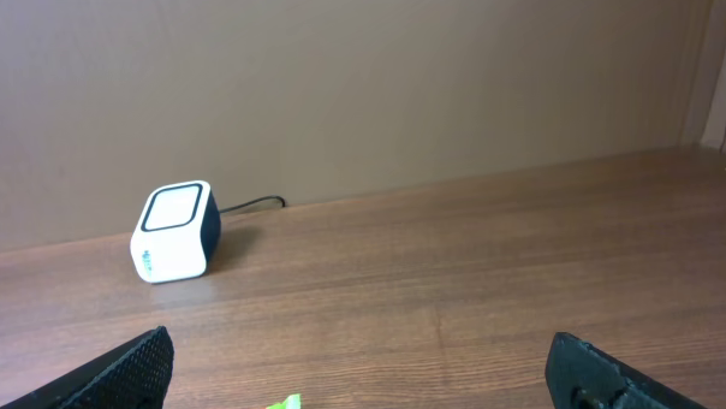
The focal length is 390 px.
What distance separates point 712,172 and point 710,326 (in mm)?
314

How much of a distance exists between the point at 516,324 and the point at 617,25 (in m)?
0.44

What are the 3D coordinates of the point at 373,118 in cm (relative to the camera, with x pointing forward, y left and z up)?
(57.1, -1.5, 12.6)

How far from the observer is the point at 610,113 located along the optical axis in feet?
1.88

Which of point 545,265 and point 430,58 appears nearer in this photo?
point 545,265

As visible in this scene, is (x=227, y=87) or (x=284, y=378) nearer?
(x=284, y=378)

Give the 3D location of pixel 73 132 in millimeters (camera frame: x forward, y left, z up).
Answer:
(572, 431, 107)

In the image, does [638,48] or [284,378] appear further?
[638,48]

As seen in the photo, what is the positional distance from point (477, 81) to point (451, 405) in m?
0.43

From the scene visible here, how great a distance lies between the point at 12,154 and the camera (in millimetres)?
584

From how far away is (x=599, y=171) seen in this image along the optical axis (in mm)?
563

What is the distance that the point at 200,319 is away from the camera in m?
0.41

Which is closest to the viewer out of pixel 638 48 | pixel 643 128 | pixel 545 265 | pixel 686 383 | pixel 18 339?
pixel 686 383

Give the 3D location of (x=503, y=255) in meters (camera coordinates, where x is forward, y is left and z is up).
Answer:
(0.420, -0.150, -0.055)

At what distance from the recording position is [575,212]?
47.5cm

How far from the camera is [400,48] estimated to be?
530 millimetres

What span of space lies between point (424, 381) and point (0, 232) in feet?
2.45

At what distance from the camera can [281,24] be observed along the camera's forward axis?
0.52m

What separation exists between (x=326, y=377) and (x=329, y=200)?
348mm

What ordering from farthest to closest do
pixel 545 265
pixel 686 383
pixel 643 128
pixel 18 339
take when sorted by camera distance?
pixel 643 128
pixel 18 339
pixel 545 265
pixel 686 383

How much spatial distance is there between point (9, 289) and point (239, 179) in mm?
347

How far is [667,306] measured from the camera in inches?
12.69

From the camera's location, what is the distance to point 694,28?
20.69 inches
